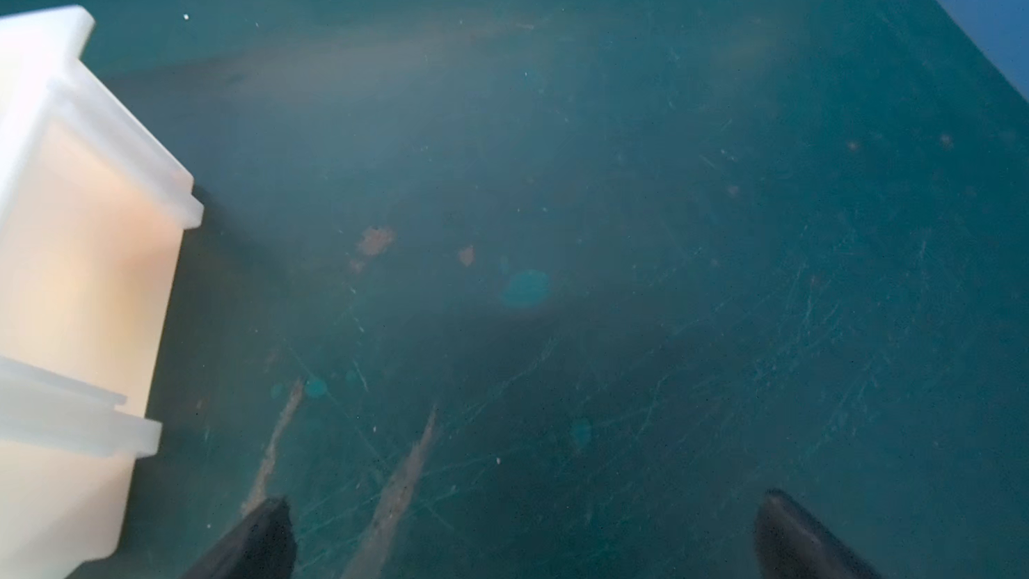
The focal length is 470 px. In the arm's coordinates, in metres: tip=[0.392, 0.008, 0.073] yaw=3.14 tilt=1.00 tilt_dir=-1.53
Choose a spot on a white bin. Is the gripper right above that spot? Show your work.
White bin: pixel (44, 273)
Going straight down, the gripper lands at: (519, 536)
Gap right in the picture ~ -0.136 m
Gap up in the picture ~ 0.063 m
Picture right, in the arm's axes = (cos(yaw), sin(yaw)) = (cos(3.14), sin(3.14)) = (-1.000, 0.002)
Picture up, in the arm's axes = (-sin(yaw), cos(yaw)) = (-0.002, -1.000)
Move = gap right * picture right + gap up * picture up = -0.136 * (-1.000, 0.002) + 0.063 * (-0.002, -1.000) = (0.136, -0.063) m
Target = tip + move = (0.392, 0.008) + (0.136, -0.063) = (0.528, -0.055) m
Length of the move = sqrt(0.136**2 + (-0.063)**2) = 0.150 m
Lined up (within 0.02 m)? 0.150 >= 0.02, so no
